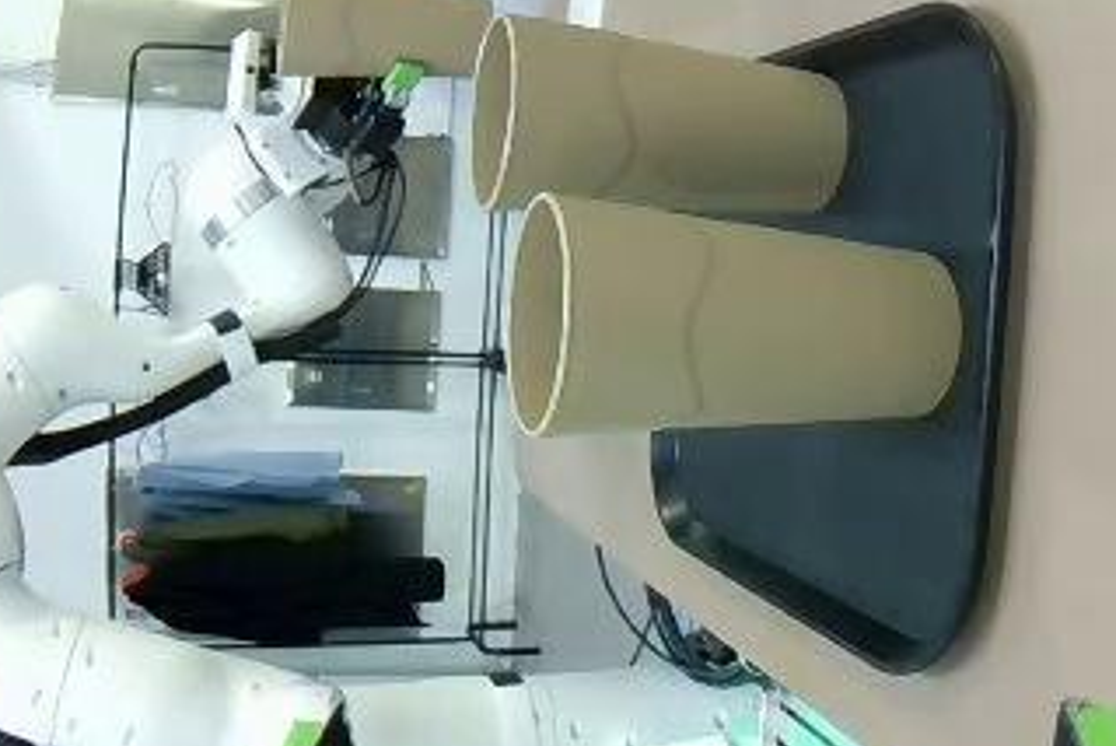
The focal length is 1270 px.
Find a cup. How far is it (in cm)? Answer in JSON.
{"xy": [585, 110], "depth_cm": 50.4}
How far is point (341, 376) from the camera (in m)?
4.06
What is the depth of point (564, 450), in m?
0.97
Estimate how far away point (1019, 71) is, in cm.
44.6
